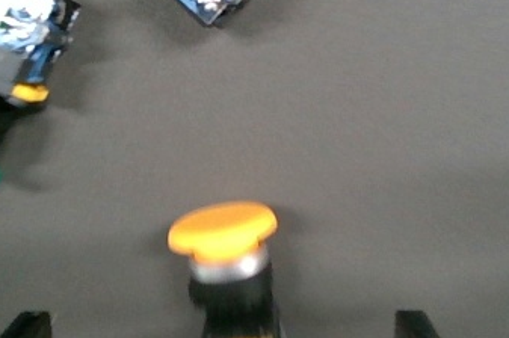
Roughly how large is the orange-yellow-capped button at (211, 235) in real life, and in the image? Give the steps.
Real size ≈ 3.8 cm
Endpoints: (170, 245), (275, 222)
Size in the image = √((275 - 170)² + (245 - 222)²) = 107 px
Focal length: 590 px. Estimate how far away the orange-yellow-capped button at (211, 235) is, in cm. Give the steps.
Depth = focal length · real size / size in the image = 590 · 3.8 / 107 = 21.0 cm
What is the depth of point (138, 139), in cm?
22.5
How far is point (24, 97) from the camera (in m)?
0.197
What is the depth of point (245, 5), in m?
0.218
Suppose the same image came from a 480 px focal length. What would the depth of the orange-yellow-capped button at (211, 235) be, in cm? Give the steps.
Depth = focal length · real size / size in the image = 480 · 3.8 / 107 = 17.0 cm
